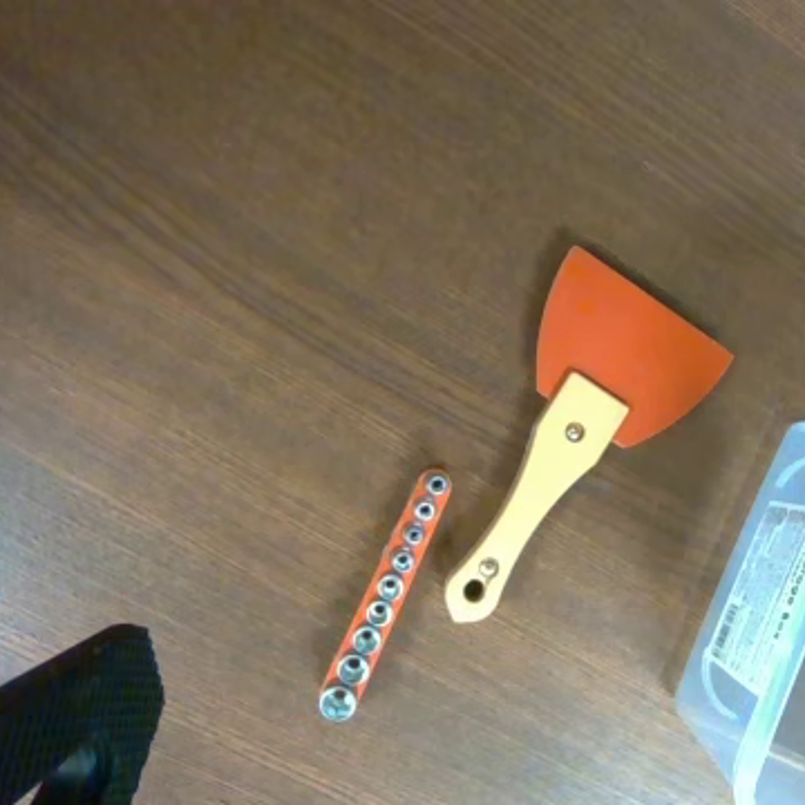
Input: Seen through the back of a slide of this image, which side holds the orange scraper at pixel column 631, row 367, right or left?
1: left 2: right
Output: 1
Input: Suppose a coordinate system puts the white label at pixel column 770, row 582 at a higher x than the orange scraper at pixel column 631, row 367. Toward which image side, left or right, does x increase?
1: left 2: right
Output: 2
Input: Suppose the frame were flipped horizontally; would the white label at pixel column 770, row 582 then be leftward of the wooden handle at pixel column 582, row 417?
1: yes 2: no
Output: 1
